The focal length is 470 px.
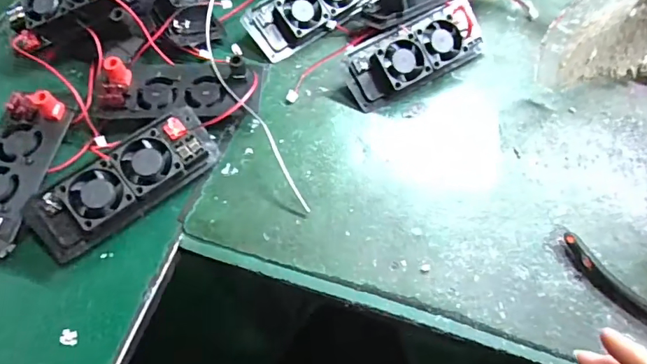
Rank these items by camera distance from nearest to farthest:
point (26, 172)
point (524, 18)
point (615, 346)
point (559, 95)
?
1. point (615, 346)
2. point (26, 172)
3. point (559, 95)
4. point (524, 18)

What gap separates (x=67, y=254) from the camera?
13.85 inches

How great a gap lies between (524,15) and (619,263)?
262 mm

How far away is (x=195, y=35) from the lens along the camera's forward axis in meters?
0.439

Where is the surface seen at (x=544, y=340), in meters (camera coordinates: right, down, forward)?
(0.153, 0.109, 0.321)

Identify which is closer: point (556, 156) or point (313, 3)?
point (556, 156)

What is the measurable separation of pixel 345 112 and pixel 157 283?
21.0 centimetres

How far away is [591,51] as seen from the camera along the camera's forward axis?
0.390 m

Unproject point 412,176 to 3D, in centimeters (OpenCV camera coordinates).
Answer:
(7.4, -0.5, 38.7)

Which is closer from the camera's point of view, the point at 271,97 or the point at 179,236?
the point at 179,236

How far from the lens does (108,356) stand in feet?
1.074

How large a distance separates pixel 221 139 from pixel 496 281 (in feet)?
0.825

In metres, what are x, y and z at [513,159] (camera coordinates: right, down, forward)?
(0.160, -0.019, 0.388)

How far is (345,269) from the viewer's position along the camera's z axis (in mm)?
349

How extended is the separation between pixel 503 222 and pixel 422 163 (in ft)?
0.262

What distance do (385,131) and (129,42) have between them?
24.5 centimetres

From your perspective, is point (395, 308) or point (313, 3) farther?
point (313, 3)

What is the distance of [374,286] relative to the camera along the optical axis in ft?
1.122

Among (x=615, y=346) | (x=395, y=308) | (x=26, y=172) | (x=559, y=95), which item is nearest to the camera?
(x=615, y=346)

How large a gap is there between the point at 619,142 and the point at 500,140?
0.100 m

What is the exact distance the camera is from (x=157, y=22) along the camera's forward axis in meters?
0.430

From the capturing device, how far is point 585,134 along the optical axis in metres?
0.395

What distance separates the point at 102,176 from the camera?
0.350 meters
